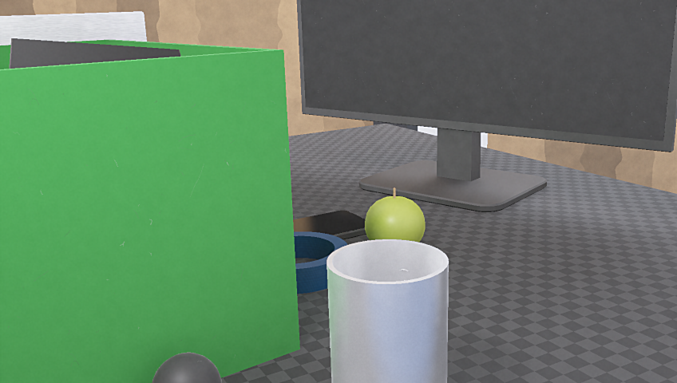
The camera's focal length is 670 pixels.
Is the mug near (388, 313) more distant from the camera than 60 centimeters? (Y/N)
N

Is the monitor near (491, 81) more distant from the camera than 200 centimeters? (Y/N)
N

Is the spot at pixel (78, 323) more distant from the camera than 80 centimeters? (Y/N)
N

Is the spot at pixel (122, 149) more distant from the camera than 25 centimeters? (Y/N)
Y

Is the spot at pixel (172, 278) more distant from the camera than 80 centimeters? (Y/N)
N

